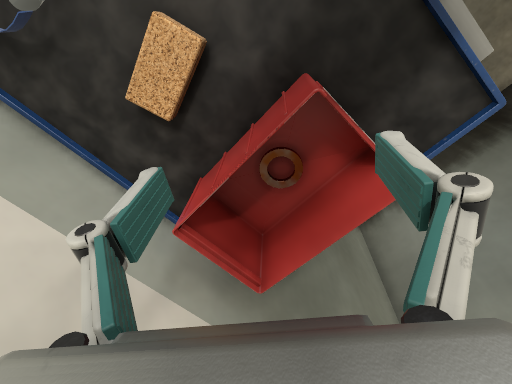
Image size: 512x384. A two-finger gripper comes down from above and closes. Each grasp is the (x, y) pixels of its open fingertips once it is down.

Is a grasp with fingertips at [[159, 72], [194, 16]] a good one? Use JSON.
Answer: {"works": false, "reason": "finger_hits_object"}

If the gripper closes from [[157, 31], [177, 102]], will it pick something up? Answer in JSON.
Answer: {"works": false, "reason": "too_narrow"}

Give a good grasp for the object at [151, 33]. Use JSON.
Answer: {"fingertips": [[136, 50], [198, 85]]}

